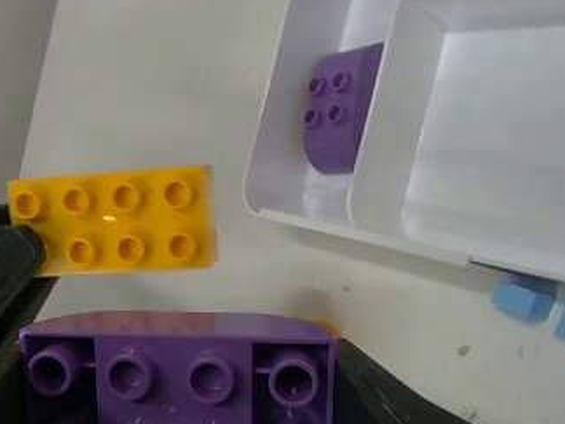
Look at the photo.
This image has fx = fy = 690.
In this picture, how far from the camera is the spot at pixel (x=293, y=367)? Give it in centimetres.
Approximately 13.5 cm.
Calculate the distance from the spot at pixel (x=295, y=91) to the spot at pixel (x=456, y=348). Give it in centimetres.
Best guess: 14.8 cm.
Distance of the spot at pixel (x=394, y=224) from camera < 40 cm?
Yes.
